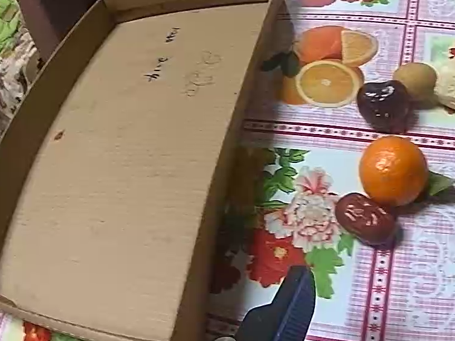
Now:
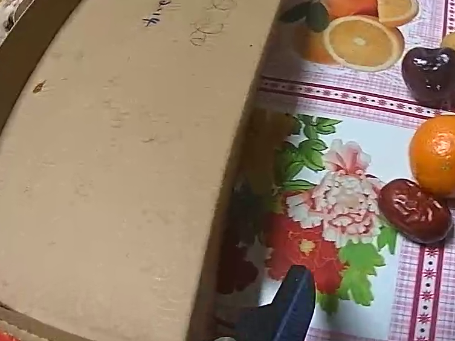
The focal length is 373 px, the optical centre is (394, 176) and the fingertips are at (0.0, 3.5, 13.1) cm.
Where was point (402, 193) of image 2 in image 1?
[352, 204]
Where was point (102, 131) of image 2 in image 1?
[113, 170]
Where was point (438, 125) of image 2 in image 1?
[378, 145]
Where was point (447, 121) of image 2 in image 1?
[385, 141]
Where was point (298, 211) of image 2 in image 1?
[273, 225]
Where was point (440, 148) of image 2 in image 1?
[379, 164]
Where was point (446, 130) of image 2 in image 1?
[384, 148]
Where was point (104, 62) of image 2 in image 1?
[114, 113]
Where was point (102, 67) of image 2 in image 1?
[111, 117]
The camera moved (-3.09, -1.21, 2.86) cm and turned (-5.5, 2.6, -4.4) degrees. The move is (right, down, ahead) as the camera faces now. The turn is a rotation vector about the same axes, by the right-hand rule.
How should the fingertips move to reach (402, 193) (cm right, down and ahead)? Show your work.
In image 1: (352, 204)
Lens distortion: small
With the camera's turn undone = (352, 204) rotated by (5.5, -2.6, 4.4) degrees = (334, 164)
Disparity in x = 334 - 402 = -68 px
Pixels from centre = 334 - 394 = -60 px
Depth = (focal length * move right - pixels from centre * move ahead) / disparity = (373 * (-3.09) - (-60) * 2.86) / (-68) = (-1152.57 - (-171.6)) / (-68) = -980.97 / (-68) = 14.4 cm
Right of the camera = (x - centre x) * depth / focal length = (402 - 394) * 14.4 / 373 = 0.3 cm
Down from the camera = (y - centre y) * depth / focal length = (193 - 176) * 14.4 / 373 = 0.7 cm
From the fingertips = (right, down, depth) - fingertips = (0.3, 0.7, 14.4) - (0.0, 3.5, 13.1) = (0.3, -2.8, 1.3) cm
Would closing now pinch that exact spot? no
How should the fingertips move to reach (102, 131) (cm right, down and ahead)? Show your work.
In image 1: (113, 170)
Lens distortion: too large to triangulate
Estimated depth ≈ 15.0 cm
Right of the camera ≈ -15.3 cm
Down from the camera ≈ -2.3 cm
From the fingertips = (right, down, depth) - fingertips = (-15.3, -2.3, 15.0) - (0.0, 3.5, 13.1) = (-15.3, -5.8, 1.9) cm
Would closing now pinch that exact spot? no
